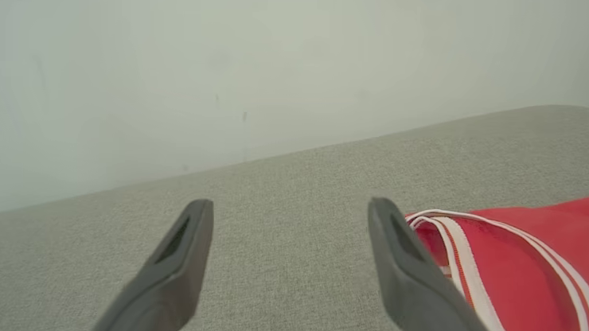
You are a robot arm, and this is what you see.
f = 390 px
camera to the spot at (575, 7) distance pls
A rough figure will do.
516 mm
camera to the spot at (247, 107) distance pls
A rough figure will do.
570 mm
camera to the spot at (25, 147) distance pls
A rough figure will do.
588 mm
camera to the spot at (83, 70) distance pls
A rough figure will do.
536 mm
camera to the spot at (239, 244) distance pls
A rough figure will do.
307 mm
